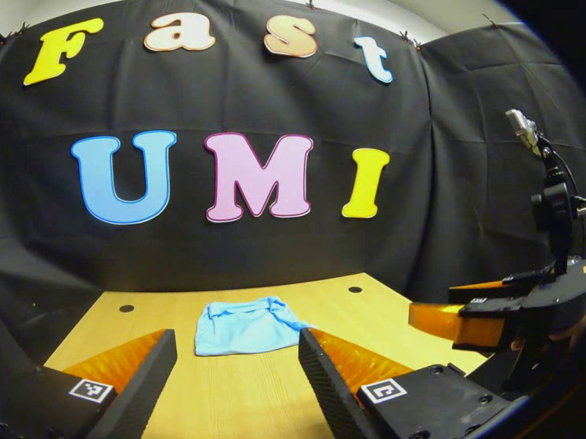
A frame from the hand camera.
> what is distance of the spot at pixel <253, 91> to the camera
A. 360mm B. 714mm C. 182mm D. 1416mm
B. 714mm
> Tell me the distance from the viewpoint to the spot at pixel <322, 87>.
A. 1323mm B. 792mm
B. 792mm
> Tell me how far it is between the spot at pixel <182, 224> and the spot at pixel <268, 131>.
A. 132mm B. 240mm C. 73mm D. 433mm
D. 433mm
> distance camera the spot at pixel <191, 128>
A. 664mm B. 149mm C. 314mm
A. 664mm
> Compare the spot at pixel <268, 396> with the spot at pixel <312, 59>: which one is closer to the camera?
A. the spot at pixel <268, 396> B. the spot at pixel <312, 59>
A. the spot at pixel <268, 396>
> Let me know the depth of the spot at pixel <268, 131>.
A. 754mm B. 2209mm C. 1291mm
A. 754mm
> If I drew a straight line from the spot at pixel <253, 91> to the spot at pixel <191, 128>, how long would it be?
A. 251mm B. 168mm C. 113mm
A. 251mm
